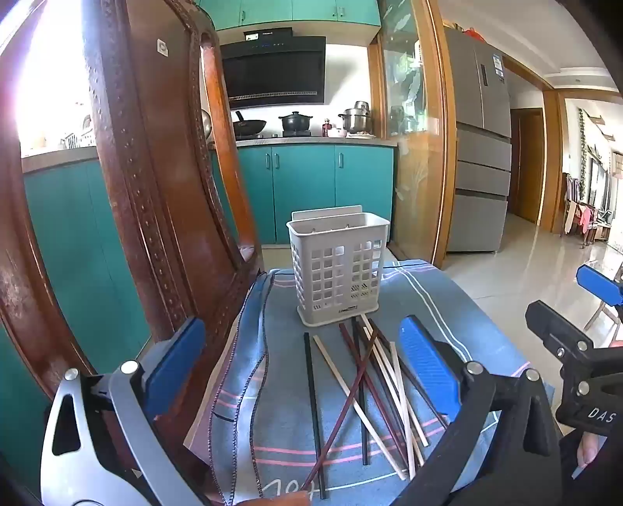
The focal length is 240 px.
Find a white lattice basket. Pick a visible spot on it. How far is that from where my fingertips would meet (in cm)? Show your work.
Where the fingertips would meet: pixel (301, 313), depth ≈ 13.1 cm
White lattice basket: pixel (338, 245), depth ≈ 32.8 cm
Ahead = object depth − fingertip depth = 32.8 − 13.1 = 19.7 cm
Right of the fingertips ≈ 5.0 cm
Down from the fingertips ≈ -4.2 cm
Total distance = √(ahead² + right² + down²) = √(19.7² + 5.0² + (-4.2)²) = 20.8 cm
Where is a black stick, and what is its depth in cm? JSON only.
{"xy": [306, 336], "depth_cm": 35.1}
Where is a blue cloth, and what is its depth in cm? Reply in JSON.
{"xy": [260, 448], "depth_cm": 18.1}
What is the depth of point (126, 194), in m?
0.14
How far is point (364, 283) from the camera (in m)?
0.37
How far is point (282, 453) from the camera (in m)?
0.18
